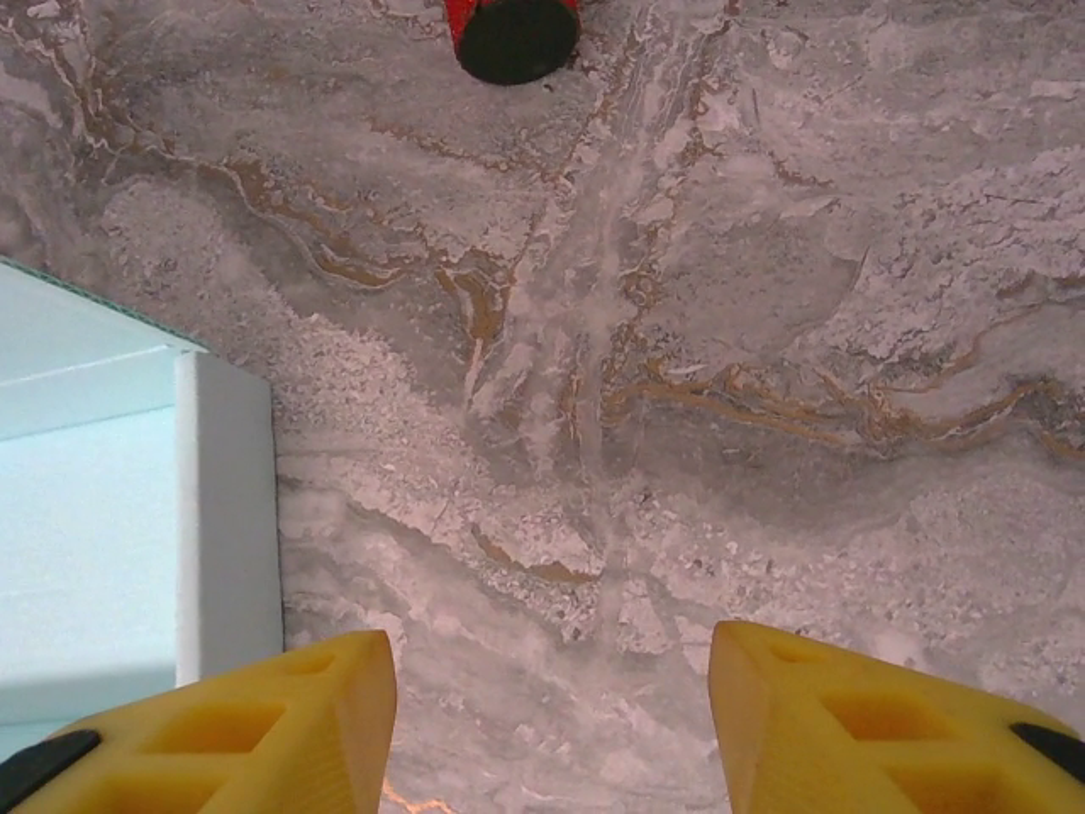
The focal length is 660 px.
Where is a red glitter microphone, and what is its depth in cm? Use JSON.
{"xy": [506, 41], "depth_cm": 19.7}
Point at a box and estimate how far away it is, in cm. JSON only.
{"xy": [141, 592], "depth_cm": 21.4}
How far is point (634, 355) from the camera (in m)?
0.194
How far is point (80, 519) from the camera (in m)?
0.224
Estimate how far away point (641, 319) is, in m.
0.195
